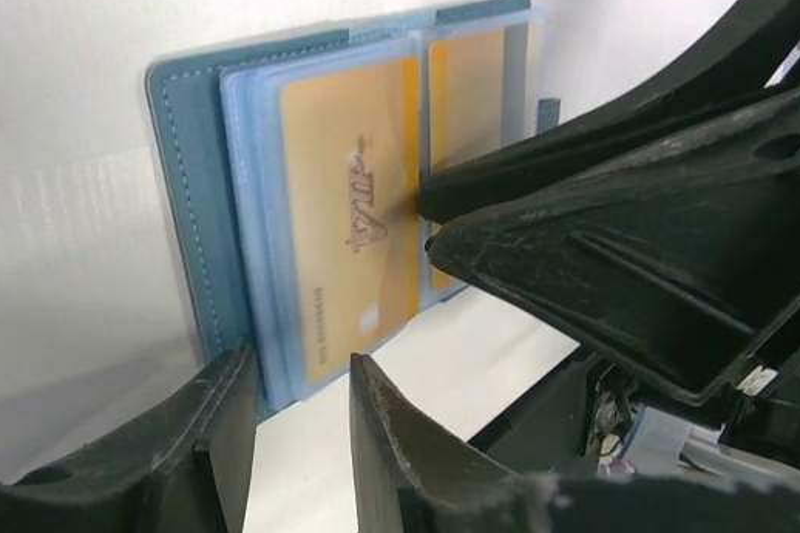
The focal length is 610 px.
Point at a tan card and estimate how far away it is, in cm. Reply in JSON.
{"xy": [349, 121], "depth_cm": 16.2}
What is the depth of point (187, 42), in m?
0.13
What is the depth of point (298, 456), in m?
0.20
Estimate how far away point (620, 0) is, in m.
0.28
